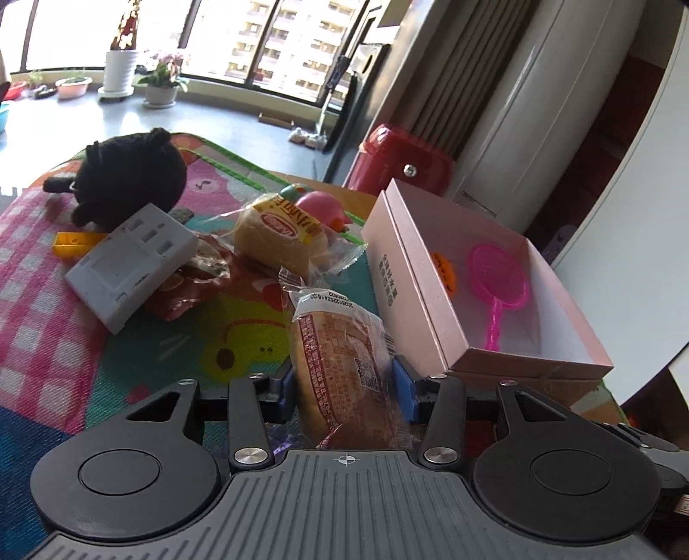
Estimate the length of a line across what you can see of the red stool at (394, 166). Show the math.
True span ≈ 26.3 cm
Opposite edges: (358, 151), (447, 189)
Span in the image = √((447 − 358)² + (189 − 151)²) = 97 px
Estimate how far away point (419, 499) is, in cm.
4.9
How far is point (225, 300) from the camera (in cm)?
20.0
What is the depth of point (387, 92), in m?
0.927
